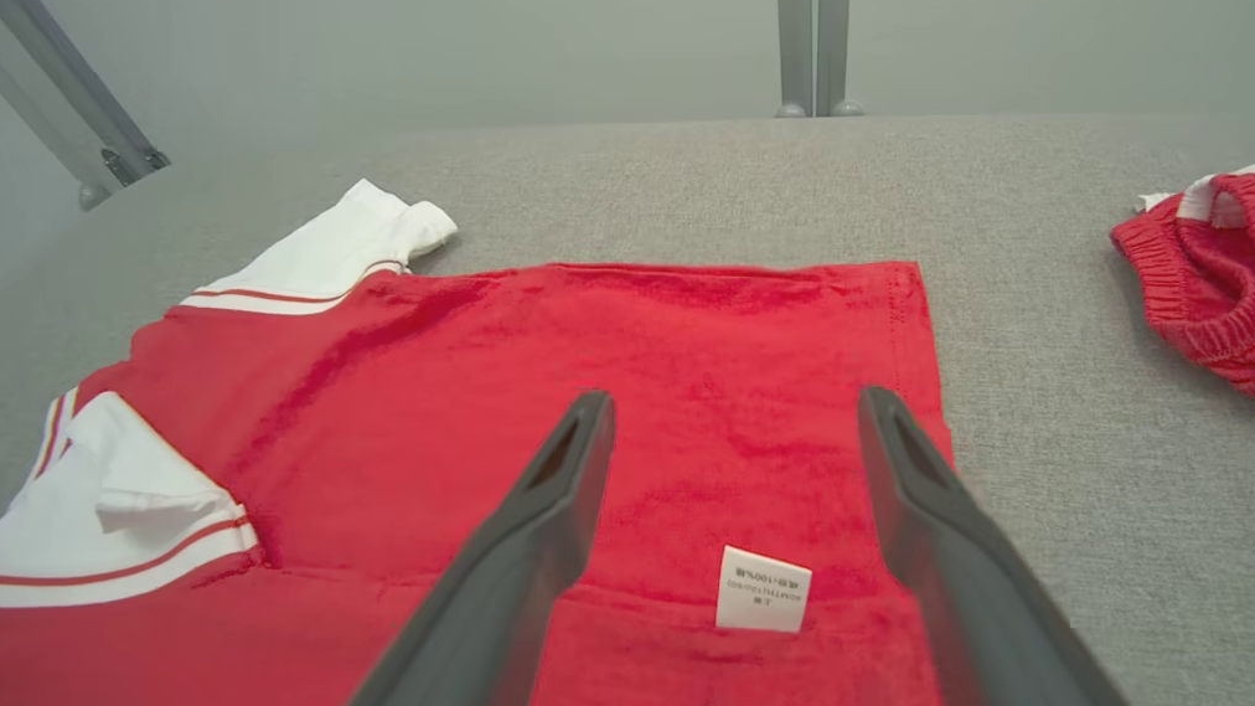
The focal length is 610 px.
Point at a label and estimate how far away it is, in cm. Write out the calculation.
Position in the image: (764, 589)
Endpoints: (720, 586), (807, 596)
Size in pixels = √((807 - 720)² + (596 - 586)²) = 88 px
Physical size ≈ 2.5 cm
Distance = focal length × physical size / size in pixels = 610 × 2.5 / 88 = 17.3 cm
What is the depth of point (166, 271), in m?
0.386
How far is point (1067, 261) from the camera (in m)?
0.297
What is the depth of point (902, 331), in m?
0.270
